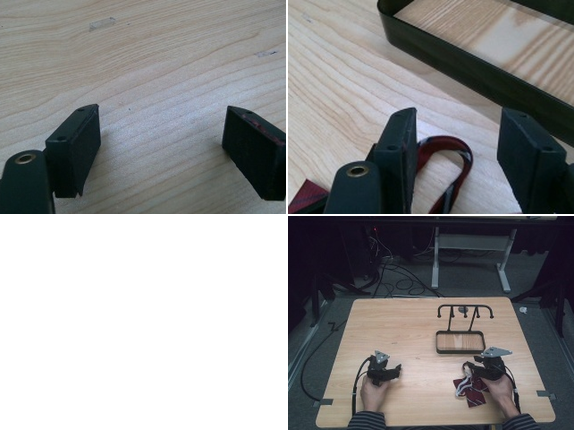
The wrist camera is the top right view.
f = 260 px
measured depth of the strap at (451, 156) (cm): 15.5
depth to pixel (345, 110) (cm): 18.1
depth reading for pixel (370, 13) (cm): 24.5
pixel (505, 211) distance to camera (cm): 13.5
measured distance the strap at (451, 156) to pixel (325, 167) (cm): 7.7
lens-to-pixel (435, 54) distance (cm): 18.5
foreground pick, pixel (537, 26) vs pixel (495, 155): pixel (495, 155)
